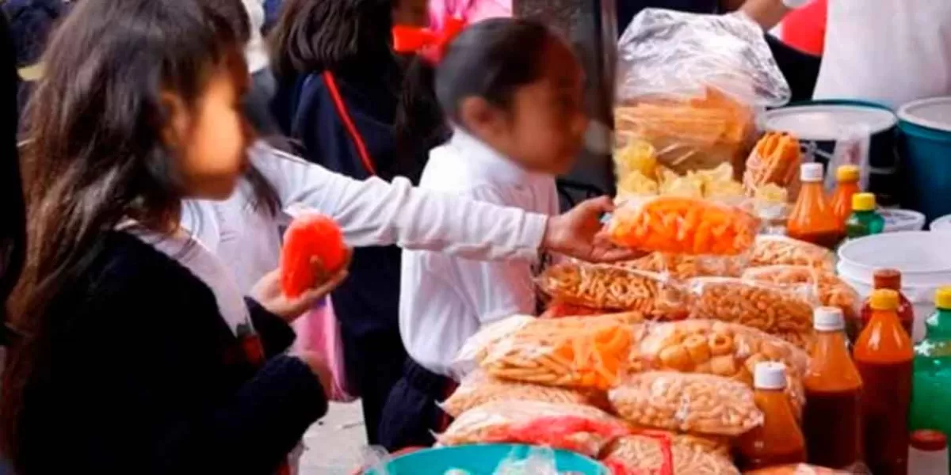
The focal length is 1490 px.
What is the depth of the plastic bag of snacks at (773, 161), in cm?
259.8
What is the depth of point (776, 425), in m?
1.603
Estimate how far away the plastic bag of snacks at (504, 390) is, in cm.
173.4
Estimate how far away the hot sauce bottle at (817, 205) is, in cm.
234.2
